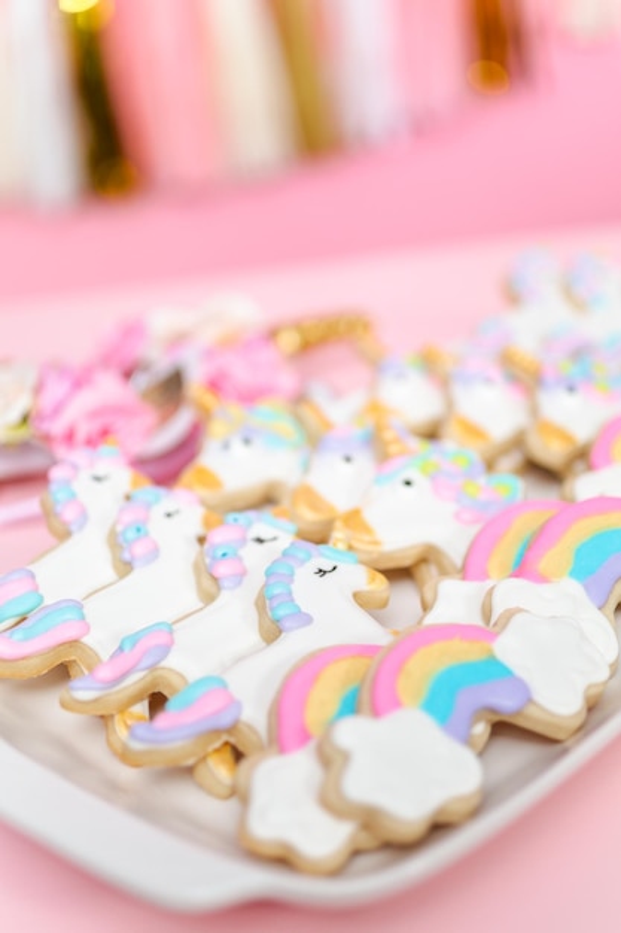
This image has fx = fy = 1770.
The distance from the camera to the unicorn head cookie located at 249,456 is 64cm.
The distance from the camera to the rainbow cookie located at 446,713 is 46cm.
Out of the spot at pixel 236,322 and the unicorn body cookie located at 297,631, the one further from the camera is the spot at pixel 236,322.
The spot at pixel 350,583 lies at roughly 52cm from the camera.
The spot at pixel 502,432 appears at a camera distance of 65cm.
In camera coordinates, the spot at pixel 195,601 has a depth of 54cm.
